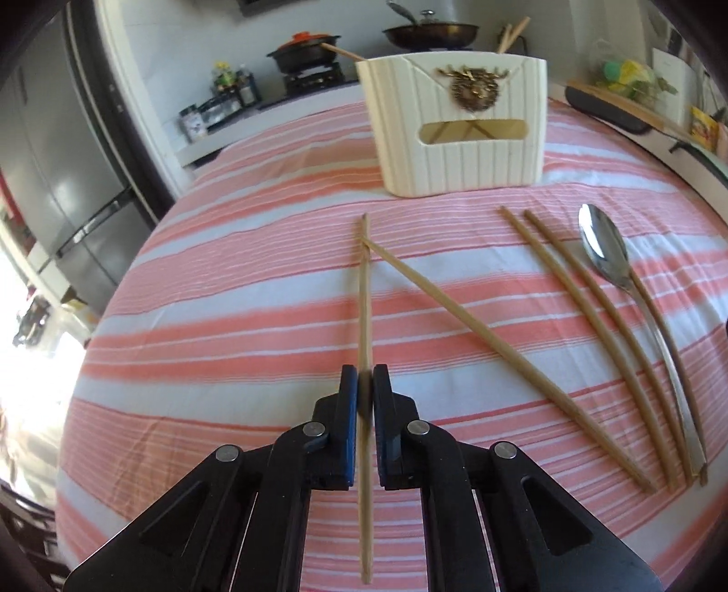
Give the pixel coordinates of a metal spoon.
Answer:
(605, 248)

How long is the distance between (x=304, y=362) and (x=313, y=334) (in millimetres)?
19

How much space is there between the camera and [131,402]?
0.495ft

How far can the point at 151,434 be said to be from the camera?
132 millimetres

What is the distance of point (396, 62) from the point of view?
14.1 centimetres

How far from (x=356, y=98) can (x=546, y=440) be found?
2.319 ft

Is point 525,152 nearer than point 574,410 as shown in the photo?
No

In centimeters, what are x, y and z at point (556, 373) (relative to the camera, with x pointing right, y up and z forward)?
(9.5, -3.5, 11.1)

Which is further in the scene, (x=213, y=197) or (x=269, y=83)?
(x=269, y=83)

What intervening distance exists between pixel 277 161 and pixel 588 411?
0.447 meters

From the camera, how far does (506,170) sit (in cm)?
20.3

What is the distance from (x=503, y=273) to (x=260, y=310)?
0.522ft

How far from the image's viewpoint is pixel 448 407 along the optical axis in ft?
0.382

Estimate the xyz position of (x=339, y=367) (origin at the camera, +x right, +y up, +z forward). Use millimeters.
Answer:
(-12, -34, 143)

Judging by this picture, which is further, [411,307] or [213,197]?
[213,197]

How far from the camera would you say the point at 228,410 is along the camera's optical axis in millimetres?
137

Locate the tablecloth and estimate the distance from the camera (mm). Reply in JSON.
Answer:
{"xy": [228, 283], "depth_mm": 210}

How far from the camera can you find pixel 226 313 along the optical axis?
0.612 feet

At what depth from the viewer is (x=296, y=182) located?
11.75 inches
